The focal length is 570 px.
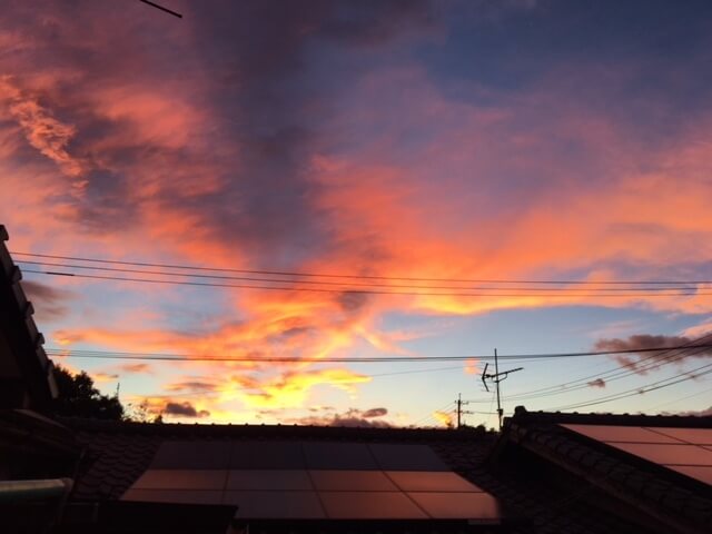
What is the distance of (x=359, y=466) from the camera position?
1270 centimetres

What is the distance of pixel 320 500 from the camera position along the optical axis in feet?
33.3

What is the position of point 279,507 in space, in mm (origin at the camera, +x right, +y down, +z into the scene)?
(-1285, 4063, 9594)

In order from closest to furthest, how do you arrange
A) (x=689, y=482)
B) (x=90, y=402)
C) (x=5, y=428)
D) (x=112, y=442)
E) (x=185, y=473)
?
1. (x=5, y=428)
2. (x=689, y=482)
3. (x=185, y=473)
4. (x=112, y=442)
5. (x=90, y=402)

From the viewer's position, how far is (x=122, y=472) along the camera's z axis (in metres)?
11.6

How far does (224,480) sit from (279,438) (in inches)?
135

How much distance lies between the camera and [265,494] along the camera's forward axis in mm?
10258

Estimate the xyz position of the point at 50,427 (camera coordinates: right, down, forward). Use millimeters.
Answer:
(-4539, 2389, 8453)

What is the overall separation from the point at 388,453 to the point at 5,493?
12655mm

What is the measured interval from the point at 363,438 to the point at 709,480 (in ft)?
26.9

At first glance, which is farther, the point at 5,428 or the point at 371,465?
the point at 371,465

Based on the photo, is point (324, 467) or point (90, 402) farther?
point (90, 402)

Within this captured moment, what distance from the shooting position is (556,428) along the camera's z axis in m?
12.4

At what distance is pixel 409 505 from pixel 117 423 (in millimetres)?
7969

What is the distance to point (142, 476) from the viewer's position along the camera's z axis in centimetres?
1113

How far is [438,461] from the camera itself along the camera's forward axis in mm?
13773

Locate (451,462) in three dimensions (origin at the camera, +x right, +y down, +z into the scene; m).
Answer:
(2.34, 4.81, 14.02)

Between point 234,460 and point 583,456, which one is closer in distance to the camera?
point 583,456

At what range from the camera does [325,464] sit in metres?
12.7

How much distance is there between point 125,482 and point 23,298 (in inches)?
159

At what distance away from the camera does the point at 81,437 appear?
13.2 metres

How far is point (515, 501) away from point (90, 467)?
8.48 m

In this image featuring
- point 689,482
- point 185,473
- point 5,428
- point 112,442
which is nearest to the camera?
point 5,428
